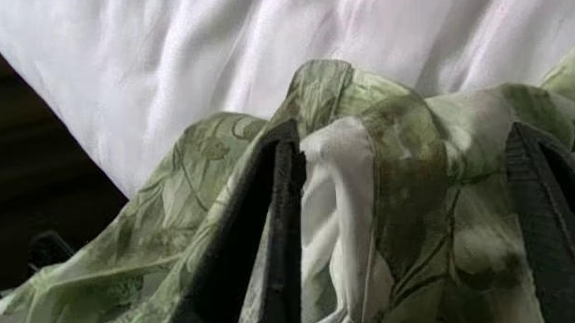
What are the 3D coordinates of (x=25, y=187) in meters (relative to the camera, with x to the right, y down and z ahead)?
(-0.586, 0.059, 1.443)

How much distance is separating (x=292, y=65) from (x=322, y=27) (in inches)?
1.16

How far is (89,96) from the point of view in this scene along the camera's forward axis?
0.49m

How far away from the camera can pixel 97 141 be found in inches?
20.24

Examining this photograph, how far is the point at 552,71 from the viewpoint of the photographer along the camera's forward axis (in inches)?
8.57

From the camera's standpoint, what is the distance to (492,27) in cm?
23.7

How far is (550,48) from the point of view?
0.22m

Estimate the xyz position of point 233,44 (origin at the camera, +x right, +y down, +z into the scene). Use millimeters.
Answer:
(-30, -68, 354)

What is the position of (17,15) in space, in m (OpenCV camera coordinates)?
(-0.213, -0.117, 0.509)

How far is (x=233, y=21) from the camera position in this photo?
0.35 metres

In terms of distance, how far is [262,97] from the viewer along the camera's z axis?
34.7 centimetres

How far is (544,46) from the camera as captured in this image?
0.734 ft

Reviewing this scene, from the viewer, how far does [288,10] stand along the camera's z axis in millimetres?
317
